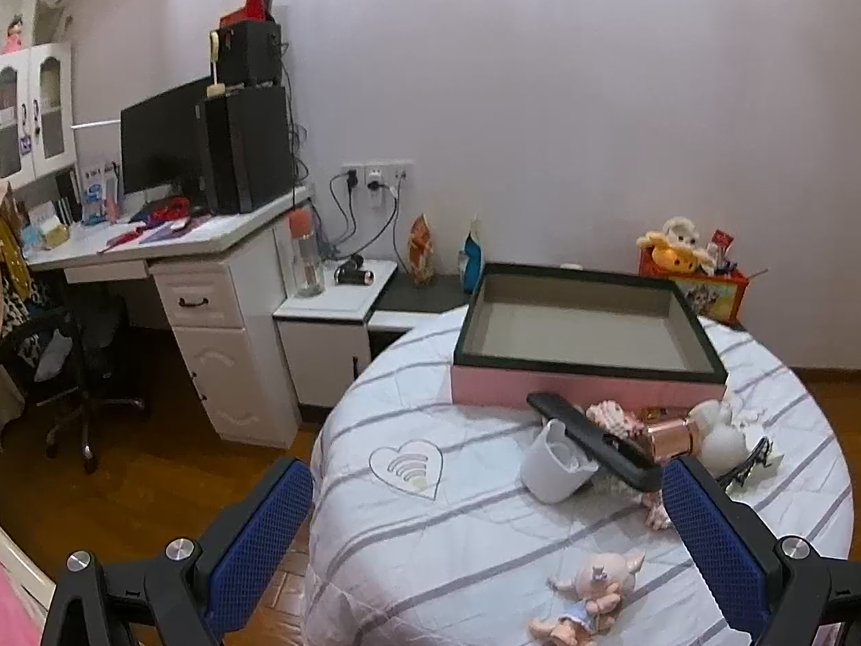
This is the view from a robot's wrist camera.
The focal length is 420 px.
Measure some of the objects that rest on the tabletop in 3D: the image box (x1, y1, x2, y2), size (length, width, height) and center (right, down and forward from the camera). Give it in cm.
1. white plastic cup: [518, 419, 598, 504]; [5.2, 4.6, 4.6]; [10.1, 11.8, 31.4] cm

